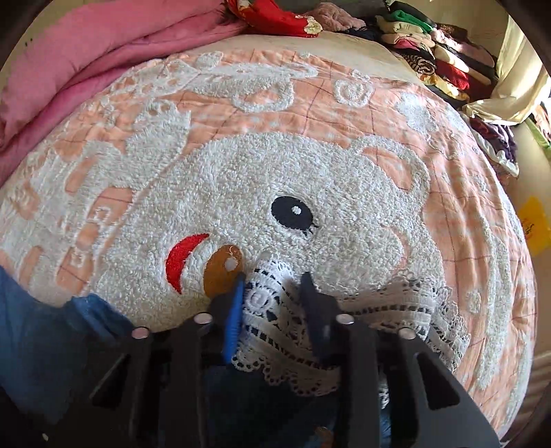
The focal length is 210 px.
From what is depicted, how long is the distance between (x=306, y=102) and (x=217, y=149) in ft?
0.442

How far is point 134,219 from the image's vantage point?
0.136 meters

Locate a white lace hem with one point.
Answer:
(275, 310)

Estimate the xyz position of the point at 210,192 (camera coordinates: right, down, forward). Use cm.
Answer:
(-4.7, -2.5, 15.1)

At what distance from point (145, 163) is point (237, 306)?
158 mm

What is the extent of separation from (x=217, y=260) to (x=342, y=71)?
1.391 feet

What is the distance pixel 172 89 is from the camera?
0.252 meters

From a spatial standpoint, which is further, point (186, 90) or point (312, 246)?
point (186, 90)

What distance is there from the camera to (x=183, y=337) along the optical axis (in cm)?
6.3

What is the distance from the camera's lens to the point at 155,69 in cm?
29.1

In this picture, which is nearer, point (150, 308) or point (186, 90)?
point (150, 308)

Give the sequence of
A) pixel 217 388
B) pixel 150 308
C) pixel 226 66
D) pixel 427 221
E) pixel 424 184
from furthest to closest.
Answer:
pixel 226 66 → pixel 424 184 → pixel 427 221 → pixel 150 308 → pixel 217 388

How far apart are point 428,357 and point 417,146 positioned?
0.823 feet

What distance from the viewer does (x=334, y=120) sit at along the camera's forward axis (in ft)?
0.694

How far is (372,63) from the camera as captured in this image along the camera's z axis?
1.462ft

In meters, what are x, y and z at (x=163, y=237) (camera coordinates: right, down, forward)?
(-0.075, 0.008, 0.131)

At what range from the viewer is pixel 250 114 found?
203 millimetres

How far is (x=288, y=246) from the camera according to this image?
0.443 feet

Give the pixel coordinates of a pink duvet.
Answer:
(86, 62)
